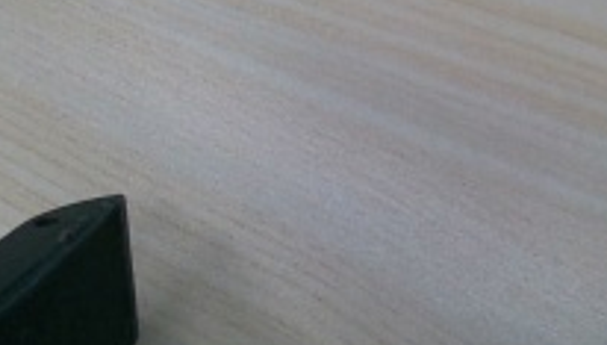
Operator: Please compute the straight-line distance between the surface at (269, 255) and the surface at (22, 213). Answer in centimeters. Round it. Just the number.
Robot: 4
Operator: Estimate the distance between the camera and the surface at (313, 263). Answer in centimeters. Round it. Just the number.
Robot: 10
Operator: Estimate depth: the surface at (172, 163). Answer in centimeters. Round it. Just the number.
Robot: 11
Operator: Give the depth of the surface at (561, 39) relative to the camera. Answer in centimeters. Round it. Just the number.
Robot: 12
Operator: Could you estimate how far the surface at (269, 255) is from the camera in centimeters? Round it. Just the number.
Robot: 10
